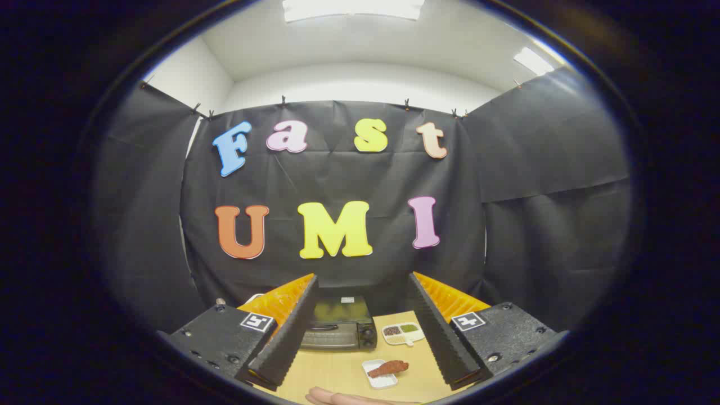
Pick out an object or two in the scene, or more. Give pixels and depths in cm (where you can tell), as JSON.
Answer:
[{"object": "small white tray", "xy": [378, 380]}, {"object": "divided dish", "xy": [403, 333], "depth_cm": 44.1}]

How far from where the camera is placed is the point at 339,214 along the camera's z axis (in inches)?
34.67

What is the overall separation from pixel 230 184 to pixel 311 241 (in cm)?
58.1

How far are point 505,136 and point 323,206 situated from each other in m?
1.151

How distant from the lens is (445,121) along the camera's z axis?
3.405 feet

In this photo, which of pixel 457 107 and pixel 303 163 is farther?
pixel 457 107

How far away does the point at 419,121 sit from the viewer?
1017 mm

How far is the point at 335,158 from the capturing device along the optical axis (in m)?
0.906

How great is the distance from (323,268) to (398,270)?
1.266 ft

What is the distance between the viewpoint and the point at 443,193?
96.7 cm

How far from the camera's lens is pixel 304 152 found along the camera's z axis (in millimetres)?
880

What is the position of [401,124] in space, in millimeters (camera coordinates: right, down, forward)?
(227, -575, 1001)

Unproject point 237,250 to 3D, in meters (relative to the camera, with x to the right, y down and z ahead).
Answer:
(-0.671, 0.274, 0.749)

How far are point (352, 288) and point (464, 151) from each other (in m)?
1.168

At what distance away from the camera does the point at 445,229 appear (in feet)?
3.142

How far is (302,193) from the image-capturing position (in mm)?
858

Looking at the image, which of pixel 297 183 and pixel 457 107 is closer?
pixel 297 183
